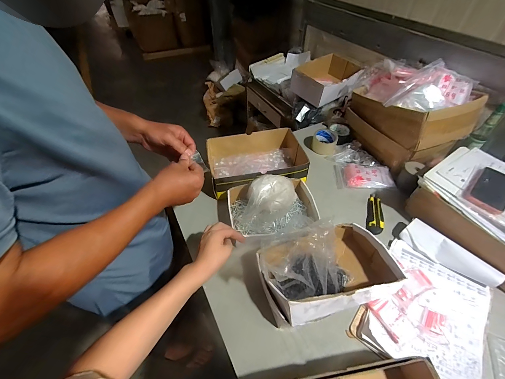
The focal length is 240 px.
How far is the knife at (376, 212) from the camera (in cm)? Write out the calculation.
Edges: (375, 196), (375, 235)
Physical size across the line of sight ~ 11.7 cm
Size in the image = 235 - 196 = 39 px
Depth = focal length * physical size / size in the image = 240 * 11.7 / 39 = 72.0 cm
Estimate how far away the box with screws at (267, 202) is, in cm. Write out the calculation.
Edges: (228, 206), (316, 206)
Physical size across the line of sight ~ 25.0 cm
Size in the image = 316 - 228 = 88 px
Depth = focal length * physical size / size in the image = 240 * 25.0 / 88 = 68.2 cm
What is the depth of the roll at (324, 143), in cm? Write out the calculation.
Edges: (311, 141), (337, 141)
Physical size across the line of sight ~ 9.9 cm
Size in the image = 337 - 311 = 26 px
Depth = focal length * physical size / size in the image = 240 * 9.9 / 26 = 91.4 cm
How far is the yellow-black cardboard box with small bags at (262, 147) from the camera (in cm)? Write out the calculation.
Edges: (210, 169), (305, 151)
Physical size across the line of sight ~ 32.5 cm
Size in the image = sqrt((305 - 210)**2 + (169 - 151)**2) = 97 px
Depth = focal length * physical size / size in the image = 240 * 32.5 / 97 = 80.4 cm
